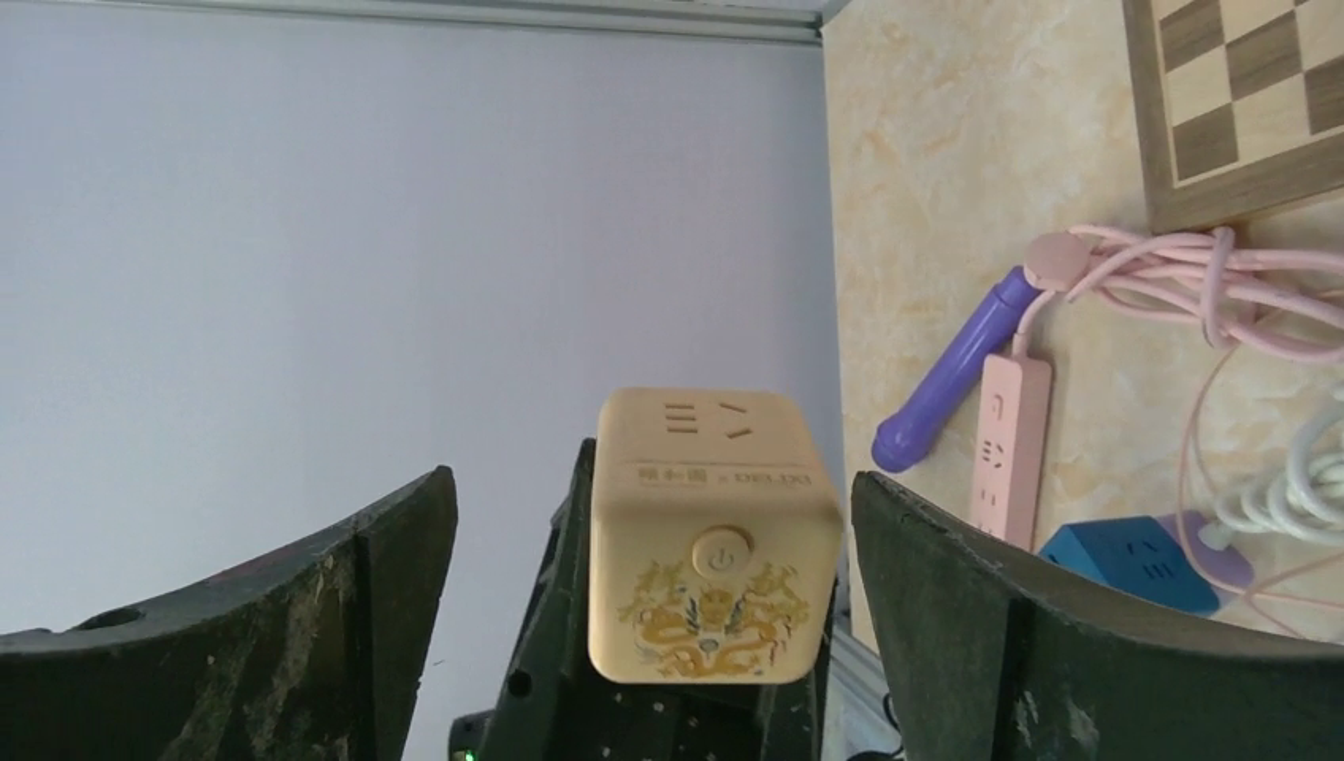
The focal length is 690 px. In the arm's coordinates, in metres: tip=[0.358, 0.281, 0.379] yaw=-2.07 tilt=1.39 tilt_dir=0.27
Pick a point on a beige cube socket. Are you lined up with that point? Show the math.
Beige cube socket: pixel (715, 506)
Going straight down, the gripper lands at: (654, 479)
Gap right in the image: about 0.007 m
Gap up in the image: about -0.004 m
Image right, in the arm's axes = (cos(yaw), sin(yaw)) = (cos(-2.07), sin(-2.07)) = (-0.479, -0.878)
Image up, in the arm's axes = (-sin(yaw), cos(yaw)) = (0.878, -0.479)
Move = gap right * image right + gap up * image up = 0.007 * (-0.479, -0.878) + (-0.004) * (0.878, -0.479) = (-0.007, -0.004) m
Target = tip + move = (0.358, 0.281) + (-0.007, -0.004) = (0.351, 0.277) m
Distance to move = sqrt((-0.007)^2 + (-0.004)^2) = 0.008 m
Lined up (within 0.02 m)? 0.008 < 0.02, so yes
